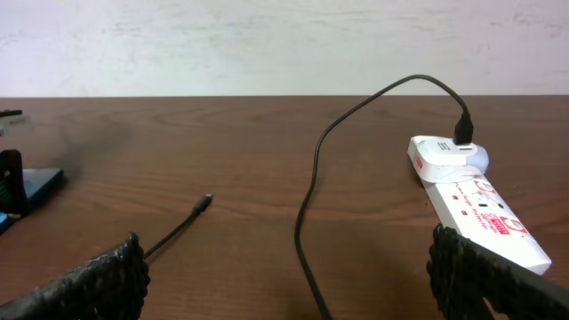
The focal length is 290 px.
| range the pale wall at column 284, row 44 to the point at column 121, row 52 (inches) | 13.5 |
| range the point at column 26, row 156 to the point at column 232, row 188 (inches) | 14.4 |
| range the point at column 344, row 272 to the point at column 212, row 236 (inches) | 5.4 |
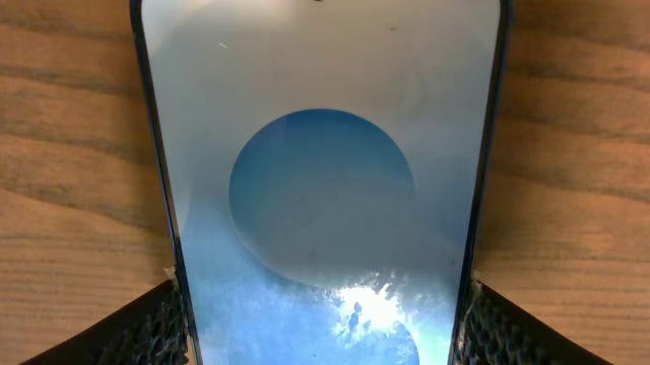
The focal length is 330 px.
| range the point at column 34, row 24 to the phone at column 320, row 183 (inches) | 2.8 |
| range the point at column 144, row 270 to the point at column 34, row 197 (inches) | 1.3 |
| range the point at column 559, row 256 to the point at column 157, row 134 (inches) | 4.3 |
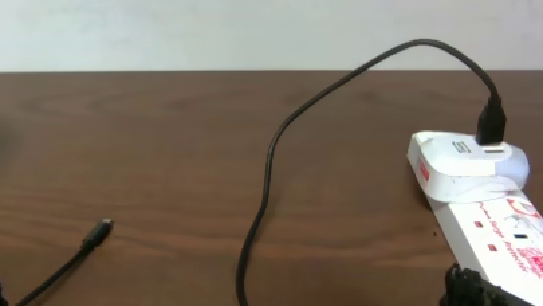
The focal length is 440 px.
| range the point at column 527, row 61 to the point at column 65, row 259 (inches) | 23.9 |
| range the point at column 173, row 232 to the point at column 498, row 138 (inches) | 9.9 |
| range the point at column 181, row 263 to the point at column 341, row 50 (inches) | 15.5 |
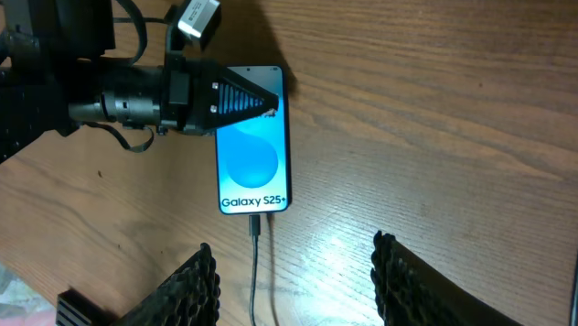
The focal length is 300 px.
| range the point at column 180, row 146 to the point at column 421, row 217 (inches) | 11.8 |
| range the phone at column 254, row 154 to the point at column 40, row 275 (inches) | 22.9 |
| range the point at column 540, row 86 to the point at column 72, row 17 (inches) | 14.4 |
